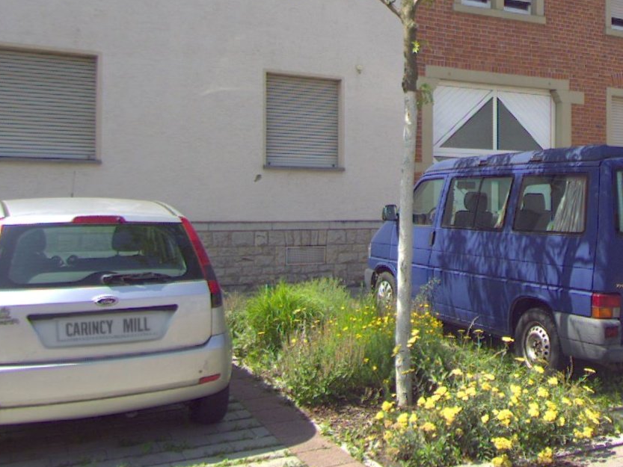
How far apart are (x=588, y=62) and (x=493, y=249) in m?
9.74

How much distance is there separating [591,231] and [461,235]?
167cm

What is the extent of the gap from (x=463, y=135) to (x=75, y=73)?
6781mm

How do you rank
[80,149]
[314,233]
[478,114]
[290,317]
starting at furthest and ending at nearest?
[478,114] > [314,233] > [80,149] > [290,317]

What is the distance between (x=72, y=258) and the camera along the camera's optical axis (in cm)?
455

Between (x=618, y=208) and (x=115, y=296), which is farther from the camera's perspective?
(x=618, y=208)

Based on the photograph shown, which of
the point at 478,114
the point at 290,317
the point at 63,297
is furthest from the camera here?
the point at 478,114

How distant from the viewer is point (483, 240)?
6744 mm

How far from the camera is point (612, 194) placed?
5.50 metres

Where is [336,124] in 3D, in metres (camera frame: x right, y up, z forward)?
(0.45, 1.78, 12.49)

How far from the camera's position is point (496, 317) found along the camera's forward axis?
21.5ft

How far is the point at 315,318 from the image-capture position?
23.5 ft

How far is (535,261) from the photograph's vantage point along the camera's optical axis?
5943 millimetres

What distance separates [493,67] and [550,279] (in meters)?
8.69

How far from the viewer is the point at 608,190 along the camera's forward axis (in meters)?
5.51

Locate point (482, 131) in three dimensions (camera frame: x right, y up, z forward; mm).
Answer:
(3306, 1894, 13897)

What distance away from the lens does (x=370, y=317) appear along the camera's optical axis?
6.00 meters

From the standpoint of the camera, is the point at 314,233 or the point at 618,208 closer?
the point at 618,208

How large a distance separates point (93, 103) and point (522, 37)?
26.2ft

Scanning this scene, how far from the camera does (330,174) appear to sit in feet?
40.9

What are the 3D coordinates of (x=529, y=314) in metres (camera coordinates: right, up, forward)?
(1.87, -0.67, 6.12)

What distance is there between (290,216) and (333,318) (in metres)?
5.79
